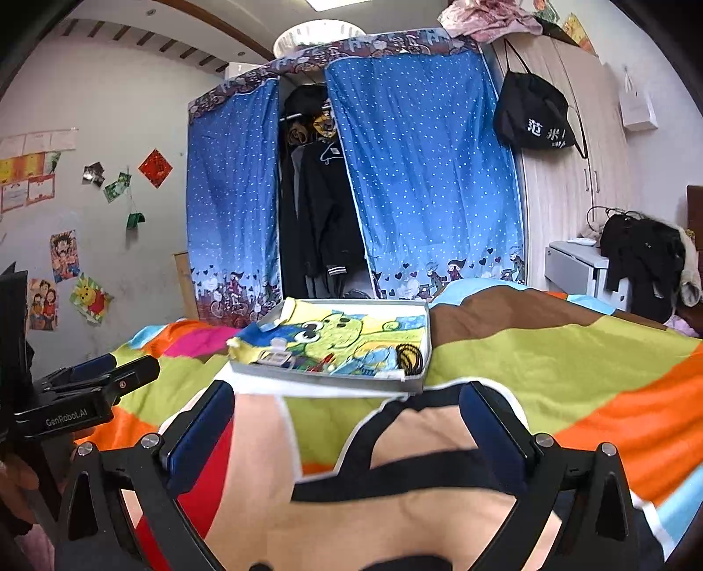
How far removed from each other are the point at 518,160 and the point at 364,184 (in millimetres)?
657

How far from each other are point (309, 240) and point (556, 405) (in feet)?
3.503

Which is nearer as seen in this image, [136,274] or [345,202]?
[345,202]

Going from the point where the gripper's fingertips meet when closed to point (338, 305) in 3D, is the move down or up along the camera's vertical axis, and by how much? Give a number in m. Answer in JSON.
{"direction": "up", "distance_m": 0.037}

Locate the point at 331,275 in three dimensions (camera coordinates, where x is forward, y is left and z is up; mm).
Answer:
(1303, 79, 144)

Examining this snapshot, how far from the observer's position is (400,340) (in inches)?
19.77

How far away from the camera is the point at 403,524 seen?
22.8 cm

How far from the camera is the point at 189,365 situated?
54.4cm

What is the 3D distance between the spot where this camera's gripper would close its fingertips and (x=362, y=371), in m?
0.265

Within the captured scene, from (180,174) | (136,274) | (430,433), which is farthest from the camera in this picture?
(180,174)

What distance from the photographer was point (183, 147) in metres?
2.170

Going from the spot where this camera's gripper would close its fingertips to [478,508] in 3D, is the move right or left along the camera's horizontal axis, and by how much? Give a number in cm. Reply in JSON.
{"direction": "right", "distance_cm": 14.5}

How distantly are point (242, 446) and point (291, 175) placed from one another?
3.552 feet

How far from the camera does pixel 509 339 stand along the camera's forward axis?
1.298ft

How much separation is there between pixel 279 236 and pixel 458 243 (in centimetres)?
76.6

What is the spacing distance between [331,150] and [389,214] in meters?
0.428

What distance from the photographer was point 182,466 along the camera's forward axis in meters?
0.063

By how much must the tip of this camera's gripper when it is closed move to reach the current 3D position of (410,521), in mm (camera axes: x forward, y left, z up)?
(99, -71, -210)

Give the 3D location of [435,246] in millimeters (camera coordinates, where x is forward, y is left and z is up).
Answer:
(1003, -346, 230)

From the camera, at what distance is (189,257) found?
4.300ft

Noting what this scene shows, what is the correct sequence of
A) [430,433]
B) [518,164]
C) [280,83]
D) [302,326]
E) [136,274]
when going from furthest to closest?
[136,274], [280,83], [518,164], [302,326], [430,433]

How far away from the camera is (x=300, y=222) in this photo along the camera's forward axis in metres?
1.122

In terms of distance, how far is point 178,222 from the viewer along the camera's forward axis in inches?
88.61

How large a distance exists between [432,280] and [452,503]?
0.909 metres

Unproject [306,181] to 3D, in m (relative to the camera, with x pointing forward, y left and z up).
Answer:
(1.067, 0.176, 0.534)

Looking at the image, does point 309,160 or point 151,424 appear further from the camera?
point 309,160

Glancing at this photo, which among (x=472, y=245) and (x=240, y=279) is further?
(x=240, y=279)
